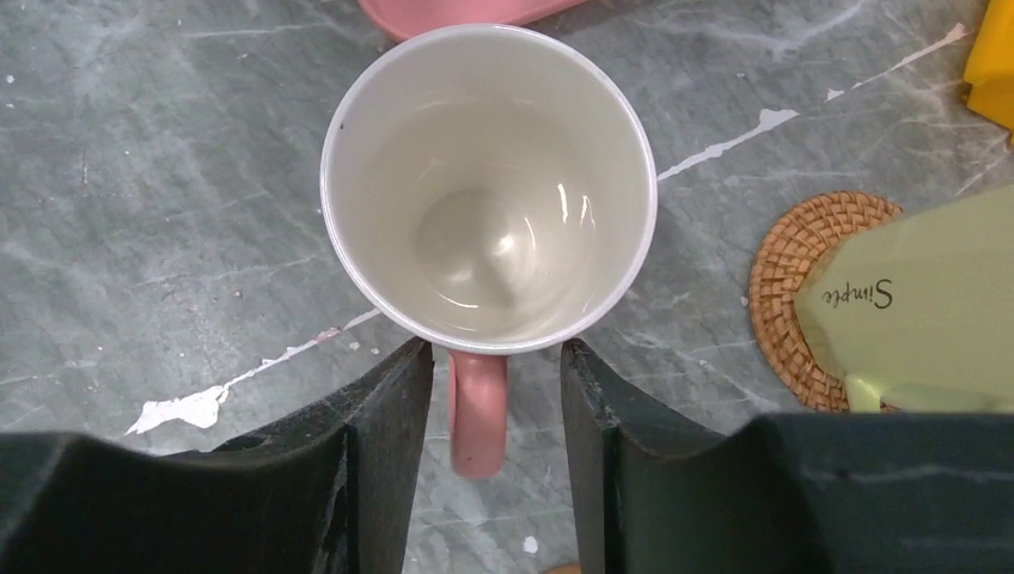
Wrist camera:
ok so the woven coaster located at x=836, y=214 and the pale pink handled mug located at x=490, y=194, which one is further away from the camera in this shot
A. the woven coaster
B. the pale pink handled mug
A
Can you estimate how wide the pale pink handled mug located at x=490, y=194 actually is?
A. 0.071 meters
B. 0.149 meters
A
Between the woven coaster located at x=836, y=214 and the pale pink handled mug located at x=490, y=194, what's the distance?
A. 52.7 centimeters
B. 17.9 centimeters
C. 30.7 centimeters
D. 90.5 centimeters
B
